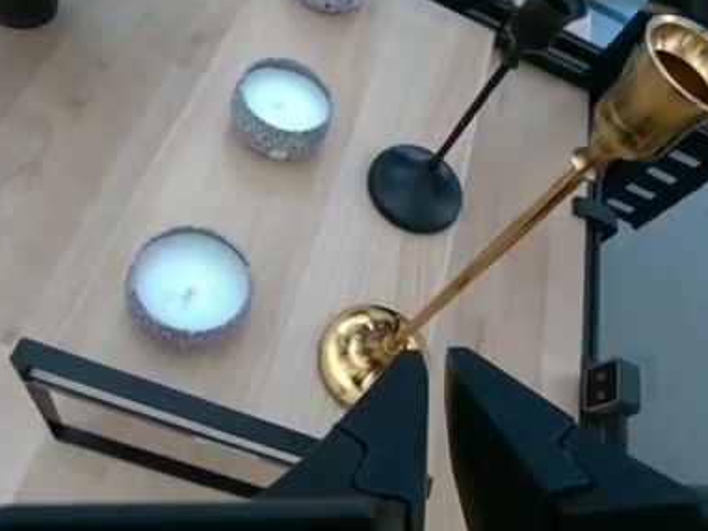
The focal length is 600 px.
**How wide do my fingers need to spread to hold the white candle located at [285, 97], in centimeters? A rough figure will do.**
6 centimeters.

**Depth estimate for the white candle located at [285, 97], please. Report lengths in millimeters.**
377 millimeters.

